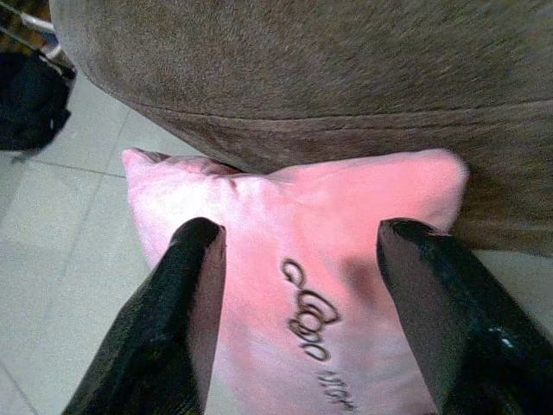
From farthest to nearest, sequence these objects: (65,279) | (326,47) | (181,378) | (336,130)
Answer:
(65,279)
(336,130)
(326,47)
(181,378)

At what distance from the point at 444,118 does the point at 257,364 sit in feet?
0.63

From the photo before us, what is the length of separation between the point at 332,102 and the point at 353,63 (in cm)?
2.4

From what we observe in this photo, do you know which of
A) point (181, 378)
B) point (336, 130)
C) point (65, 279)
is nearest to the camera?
point (181, 378)

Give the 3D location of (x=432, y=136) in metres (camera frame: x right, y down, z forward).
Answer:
(0.063, -0.029, 0.141)

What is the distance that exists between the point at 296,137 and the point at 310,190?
3.0cm

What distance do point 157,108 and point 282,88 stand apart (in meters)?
0.10

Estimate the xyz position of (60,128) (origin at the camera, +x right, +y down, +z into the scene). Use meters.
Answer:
(-0.765, -0.275, 1.201)

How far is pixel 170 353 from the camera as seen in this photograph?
0.06 m

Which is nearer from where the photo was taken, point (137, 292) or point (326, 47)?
point (137, 292)

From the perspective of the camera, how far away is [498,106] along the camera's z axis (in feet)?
0.39

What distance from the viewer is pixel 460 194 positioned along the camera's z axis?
0.16 metres

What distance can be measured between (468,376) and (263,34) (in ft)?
0.42

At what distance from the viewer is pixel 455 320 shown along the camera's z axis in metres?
0.06

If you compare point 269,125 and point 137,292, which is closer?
point 137,292

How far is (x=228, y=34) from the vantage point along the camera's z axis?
0.472 ft

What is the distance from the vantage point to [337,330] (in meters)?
0.19

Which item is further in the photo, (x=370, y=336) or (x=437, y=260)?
(x=370, y=336)

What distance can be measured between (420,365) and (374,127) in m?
0.10

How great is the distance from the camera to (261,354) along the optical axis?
22.7 cm

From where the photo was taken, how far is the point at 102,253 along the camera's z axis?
32.06 inches

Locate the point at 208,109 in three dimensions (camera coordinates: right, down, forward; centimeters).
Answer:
(-3.9, -5.4, 19.2)

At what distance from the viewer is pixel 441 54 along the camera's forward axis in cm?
10.8
